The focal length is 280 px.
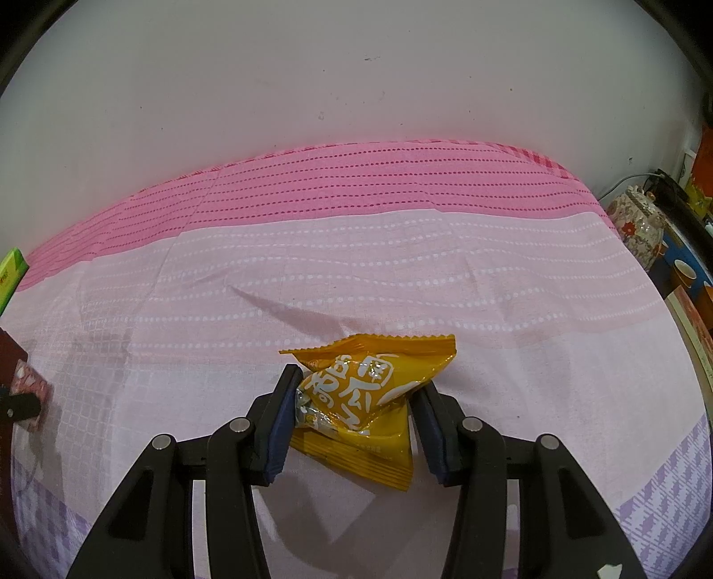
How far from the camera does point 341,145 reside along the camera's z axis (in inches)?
11.94

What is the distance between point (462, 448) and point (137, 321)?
21.8 centimetres

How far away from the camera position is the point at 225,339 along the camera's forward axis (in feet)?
0.503

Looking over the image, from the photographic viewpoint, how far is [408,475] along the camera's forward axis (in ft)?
0.298

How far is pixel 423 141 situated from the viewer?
30.4cm

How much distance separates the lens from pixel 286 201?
246 mm

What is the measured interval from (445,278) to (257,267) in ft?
0.445

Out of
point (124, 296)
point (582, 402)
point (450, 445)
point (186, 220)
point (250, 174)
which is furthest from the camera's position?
point (250, 174)

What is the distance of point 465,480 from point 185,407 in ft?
0.464

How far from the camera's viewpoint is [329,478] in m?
0.105

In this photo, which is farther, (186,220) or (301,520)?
(186,220)

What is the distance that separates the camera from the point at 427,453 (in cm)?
7.9

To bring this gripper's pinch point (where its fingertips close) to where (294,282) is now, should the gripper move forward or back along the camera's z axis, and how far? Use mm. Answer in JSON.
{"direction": "forward", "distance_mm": 55}

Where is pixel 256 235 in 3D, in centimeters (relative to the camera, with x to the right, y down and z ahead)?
(-8.4, -5.5, 21.6)

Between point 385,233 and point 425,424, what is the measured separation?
0.163m

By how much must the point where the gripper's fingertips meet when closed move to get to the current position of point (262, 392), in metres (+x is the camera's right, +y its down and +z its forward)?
(-0.050, 0.011, 0.004)

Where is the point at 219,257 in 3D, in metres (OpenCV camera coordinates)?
(-0.110, -0.036, 0.200)

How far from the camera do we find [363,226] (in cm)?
22.1

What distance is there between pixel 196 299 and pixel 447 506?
199 millimetres

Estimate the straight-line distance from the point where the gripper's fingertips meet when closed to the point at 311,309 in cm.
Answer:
6.0

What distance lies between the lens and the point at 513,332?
0.523ft

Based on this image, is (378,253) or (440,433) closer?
(440,433)

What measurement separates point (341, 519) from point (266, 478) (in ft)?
0.198

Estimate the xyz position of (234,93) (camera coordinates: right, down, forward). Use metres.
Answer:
(-0.145, -0.247, 0.232)

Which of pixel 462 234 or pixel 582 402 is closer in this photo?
pixel 582 402

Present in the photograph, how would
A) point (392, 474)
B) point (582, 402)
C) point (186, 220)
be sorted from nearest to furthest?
point (392, 474) < point (582, 402) < point (186, 220)

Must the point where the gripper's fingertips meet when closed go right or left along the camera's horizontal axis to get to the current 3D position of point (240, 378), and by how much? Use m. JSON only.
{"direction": "left", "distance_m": 0.065}
